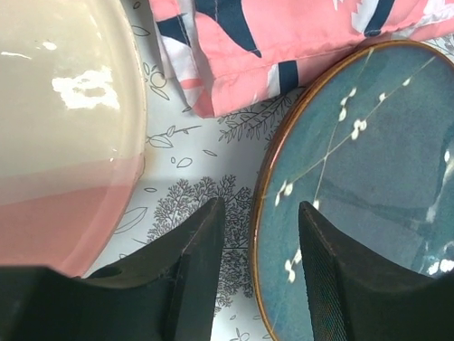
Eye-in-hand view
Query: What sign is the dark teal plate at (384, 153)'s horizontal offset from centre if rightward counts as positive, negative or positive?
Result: positive
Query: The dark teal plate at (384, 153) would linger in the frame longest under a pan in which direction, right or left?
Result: right
